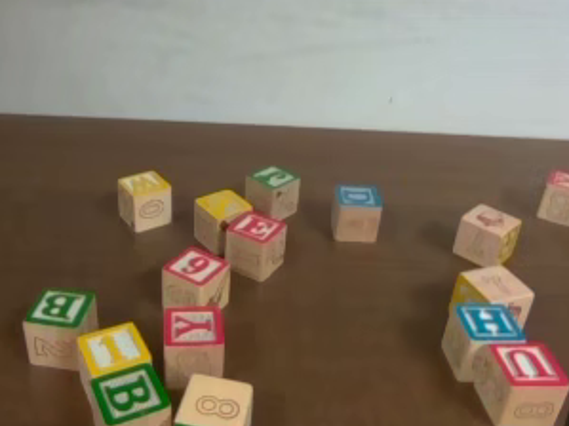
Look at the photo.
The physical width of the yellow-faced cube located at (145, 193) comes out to 37 millimetres.
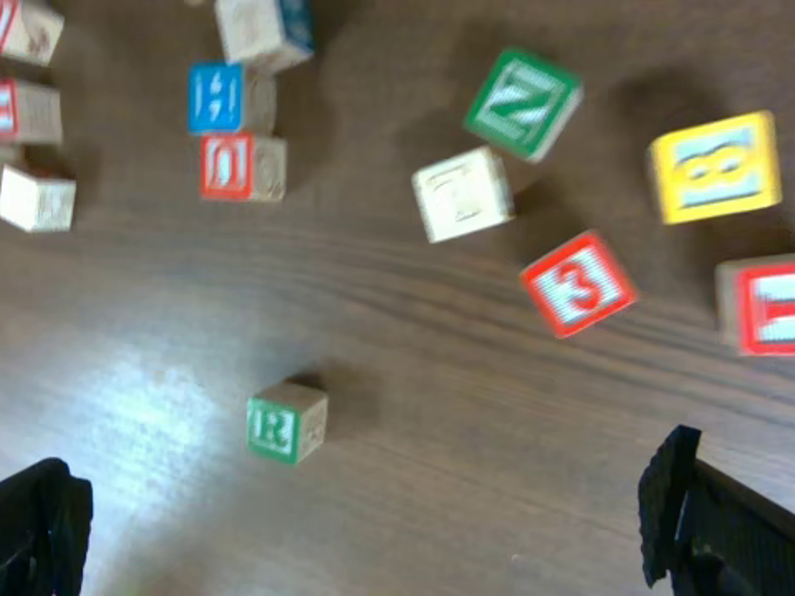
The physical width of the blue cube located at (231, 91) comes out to 30 millimetres.
